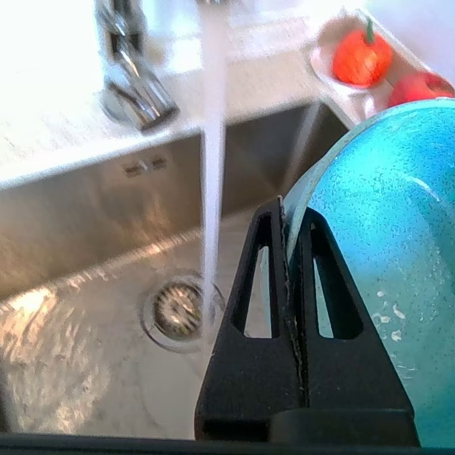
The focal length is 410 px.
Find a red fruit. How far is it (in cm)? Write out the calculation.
Position in the image: (362, 57)
Edge pixels: (336, 78), (385, 41)
Apparent size = √((385 - 336)² + (78 - 41)²) = 61 px
Real size ≈ 7.1 cm
Depth = focal length × real size / apparent size = 410 × 7.1 / 61 = 47.7 cm
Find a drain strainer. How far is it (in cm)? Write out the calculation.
Position in the image: (174, 318)
Edge pixels: (153, 290), (201, 326)
Apparent size = √((201 - 153)² + (326 - 290)²) = 60 px
Real size ≈ 8.5 cm
Depth = focal length × real size / apparent size = 410 × 8.5 / 60 = 58.1 cm
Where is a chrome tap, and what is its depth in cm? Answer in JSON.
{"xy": [138, 103], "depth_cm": 35.0}
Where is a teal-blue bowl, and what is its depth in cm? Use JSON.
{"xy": [424, 188], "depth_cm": 16.0}
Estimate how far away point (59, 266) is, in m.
0.531
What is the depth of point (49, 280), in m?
0.543
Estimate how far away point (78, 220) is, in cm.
48.1
